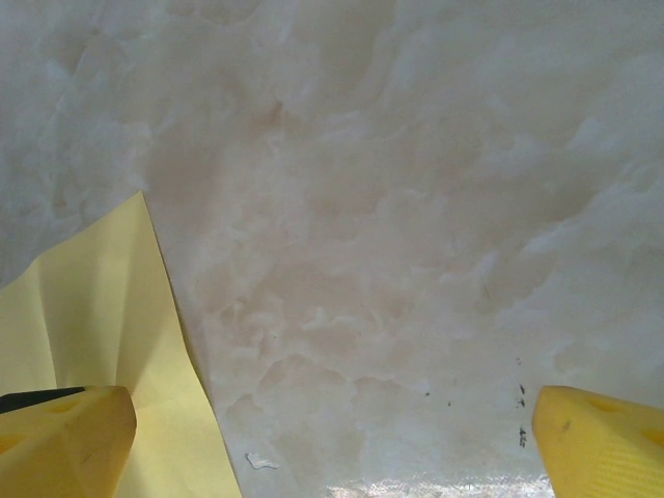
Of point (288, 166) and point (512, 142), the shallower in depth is point (512, 142).
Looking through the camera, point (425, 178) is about 14.7 cm away.
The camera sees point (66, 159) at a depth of 23.6 cm.
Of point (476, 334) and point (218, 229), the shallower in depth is point (476, 334).
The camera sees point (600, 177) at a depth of 12.4 cm.
